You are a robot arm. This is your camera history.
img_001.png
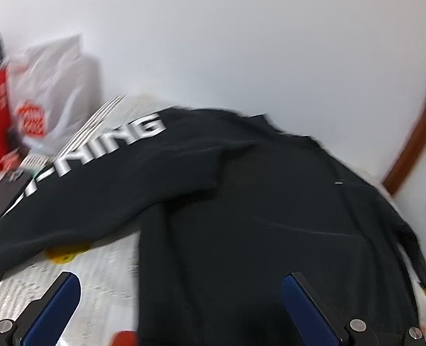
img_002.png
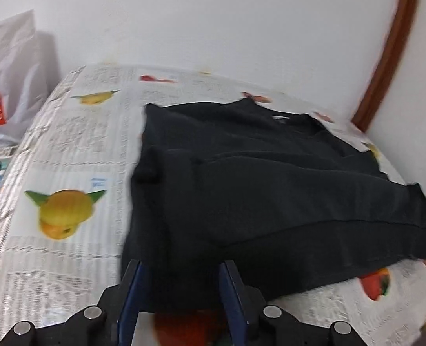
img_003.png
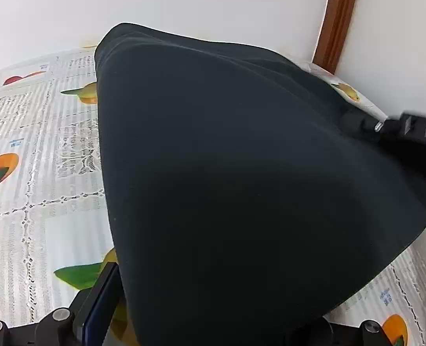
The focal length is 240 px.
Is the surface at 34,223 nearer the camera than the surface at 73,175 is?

yes

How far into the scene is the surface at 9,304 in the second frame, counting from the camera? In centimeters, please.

Somewhere near 11.0 cm.

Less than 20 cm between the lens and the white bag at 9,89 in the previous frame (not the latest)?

no

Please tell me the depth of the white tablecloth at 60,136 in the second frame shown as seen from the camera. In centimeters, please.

Approximately 27.1 cm.

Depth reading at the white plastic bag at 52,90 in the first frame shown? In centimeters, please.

Roughly 45.0 cm from the viewpoint.

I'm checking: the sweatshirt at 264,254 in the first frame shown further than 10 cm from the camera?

yes

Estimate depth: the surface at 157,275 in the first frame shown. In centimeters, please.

19.0 cm from the camera.

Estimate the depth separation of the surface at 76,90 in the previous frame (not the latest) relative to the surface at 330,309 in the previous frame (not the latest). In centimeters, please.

18.3 cm.

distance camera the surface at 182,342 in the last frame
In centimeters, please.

Roughly 6.1 cm.

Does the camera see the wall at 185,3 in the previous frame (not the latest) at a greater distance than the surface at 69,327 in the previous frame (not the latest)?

yes

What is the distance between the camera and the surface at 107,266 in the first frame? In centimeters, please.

Roughly 21.7 cm.

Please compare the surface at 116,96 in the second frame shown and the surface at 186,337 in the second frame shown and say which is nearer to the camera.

Looks like the surface at 186,337 in the second frame shown.

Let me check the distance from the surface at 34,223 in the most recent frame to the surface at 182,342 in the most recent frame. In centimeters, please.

approx 12.4 cm

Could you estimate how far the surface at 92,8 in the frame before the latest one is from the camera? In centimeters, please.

About 41.9 cm from the camera.

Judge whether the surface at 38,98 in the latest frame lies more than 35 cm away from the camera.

no

